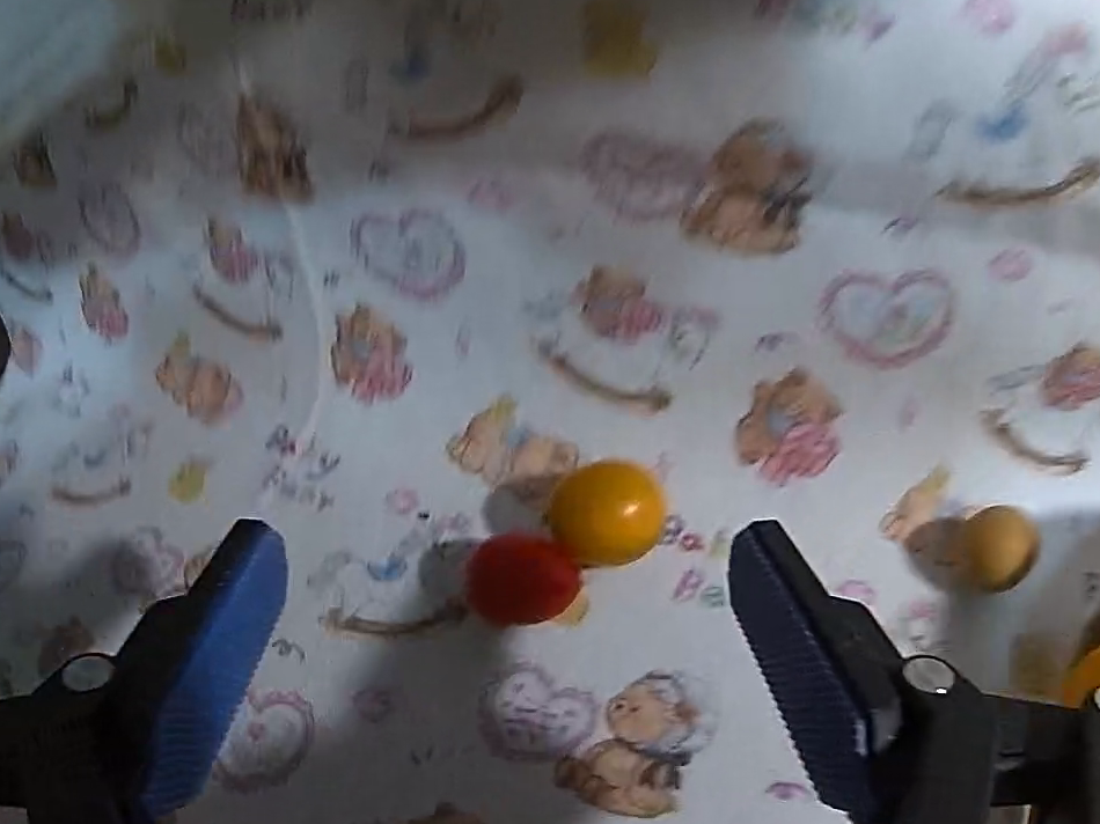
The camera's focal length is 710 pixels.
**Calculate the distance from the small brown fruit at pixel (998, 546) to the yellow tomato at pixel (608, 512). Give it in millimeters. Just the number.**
104

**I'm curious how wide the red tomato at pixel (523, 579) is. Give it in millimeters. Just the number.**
29

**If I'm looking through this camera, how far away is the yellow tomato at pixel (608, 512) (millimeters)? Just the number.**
169

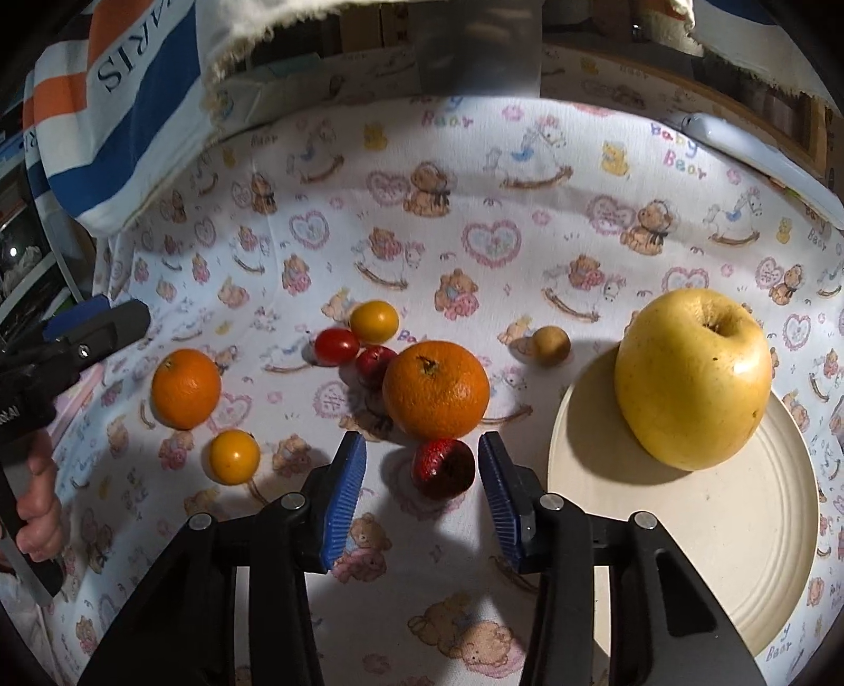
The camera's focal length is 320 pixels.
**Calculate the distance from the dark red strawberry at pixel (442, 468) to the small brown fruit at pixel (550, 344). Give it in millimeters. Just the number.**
95

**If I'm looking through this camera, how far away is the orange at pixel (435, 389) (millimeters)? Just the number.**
136

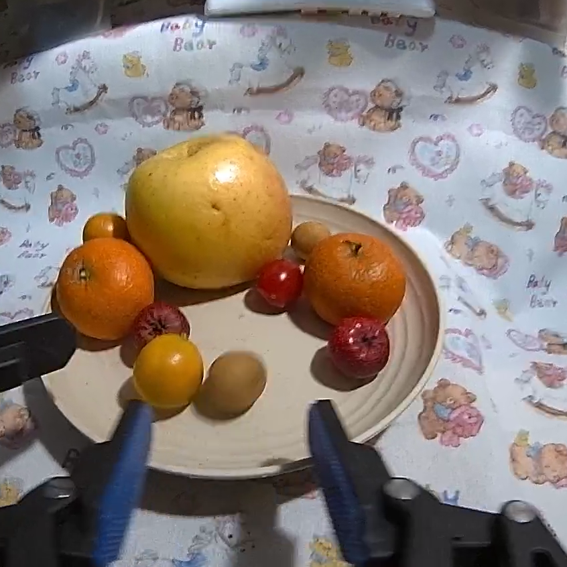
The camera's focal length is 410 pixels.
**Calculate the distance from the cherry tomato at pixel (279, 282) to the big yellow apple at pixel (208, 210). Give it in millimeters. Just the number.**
49

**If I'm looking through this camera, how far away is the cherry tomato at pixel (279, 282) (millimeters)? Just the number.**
199

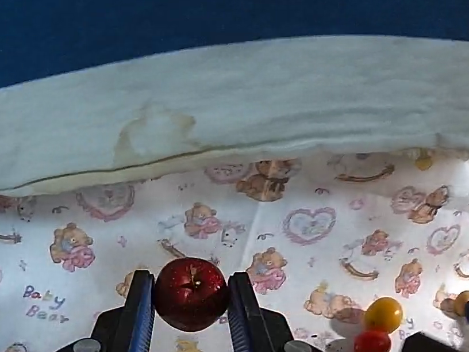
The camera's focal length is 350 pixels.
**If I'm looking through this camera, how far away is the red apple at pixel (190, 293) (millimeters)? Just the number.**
111

